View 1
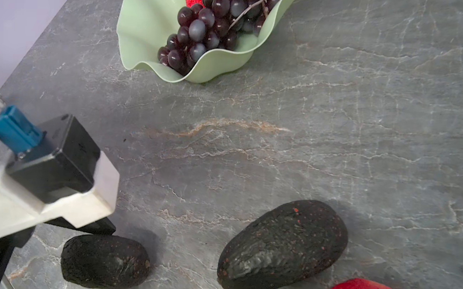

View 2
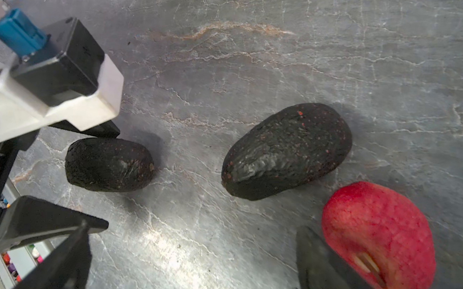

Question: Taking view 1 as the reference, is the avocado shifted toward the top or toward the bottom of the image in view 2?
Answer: toward the top

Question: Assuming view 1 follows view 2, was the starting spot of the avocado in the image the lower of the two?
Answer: no

